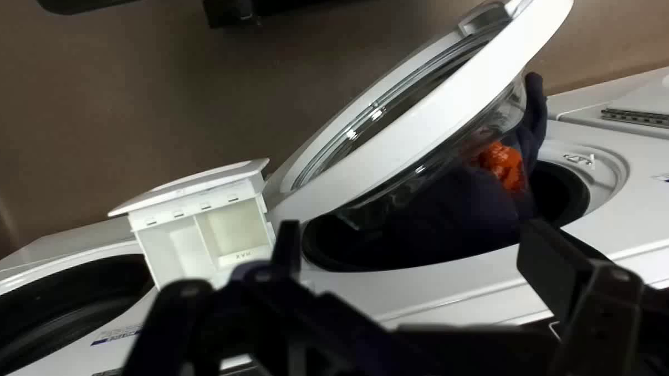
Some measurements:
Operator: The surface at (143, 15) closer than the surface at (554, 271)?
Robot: No
